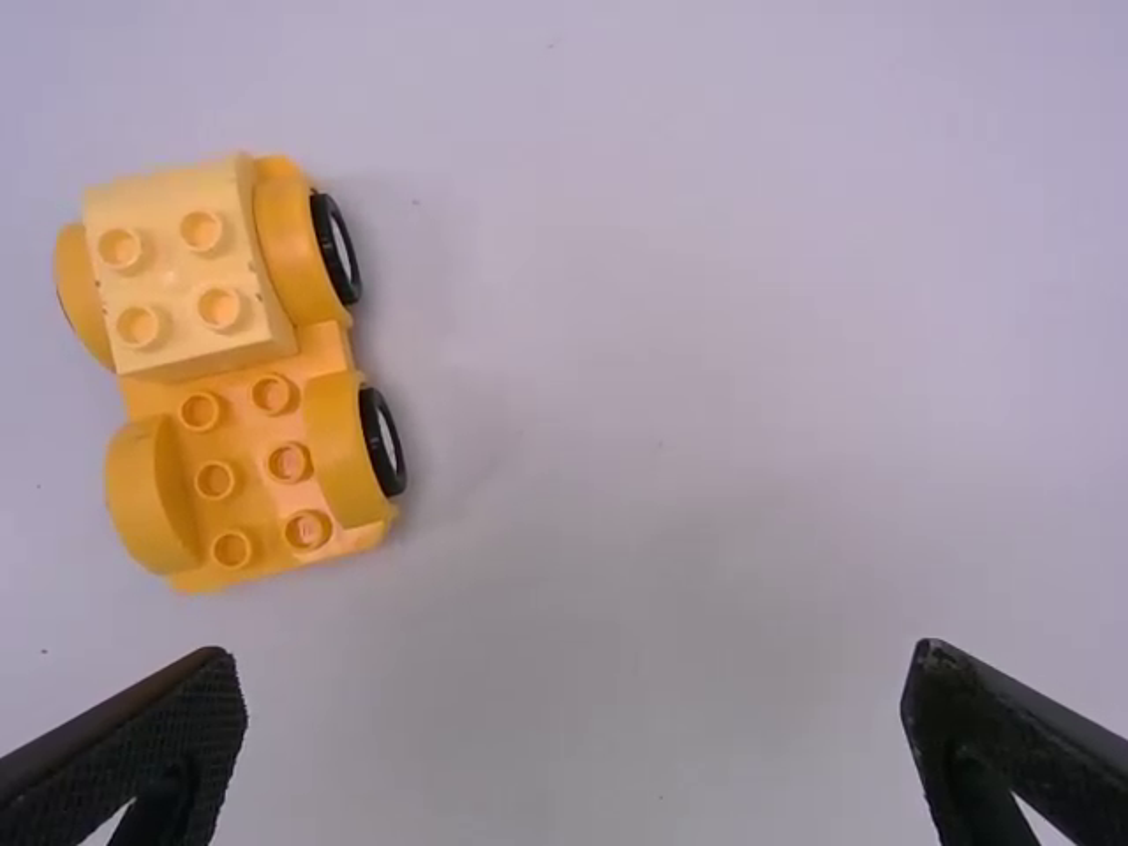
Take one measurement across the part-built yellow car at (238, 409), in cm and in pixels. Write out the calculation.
Physical span ~ 9.0 cm
Edges: (181, 168), (278, 573)
Apparent span = sqrt((278 - 181)**2 + (573 - 168)**2) = 416 px
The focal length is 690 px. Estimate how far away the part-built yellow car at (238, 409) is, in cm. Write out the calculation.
Depth = focal length * physical span / apparent span = 690 * 9.0 / 416 = 14.9 cm
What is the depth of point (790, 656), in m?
0.184
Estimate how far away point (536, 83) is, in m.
0.185
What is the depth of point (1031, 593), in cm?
19.0
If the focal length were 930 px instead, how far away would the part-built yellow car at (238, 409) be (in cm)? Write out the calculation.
Depth = focal length * physical span / apparent span = 930 * 9.0 / 416 = 20.1 cm
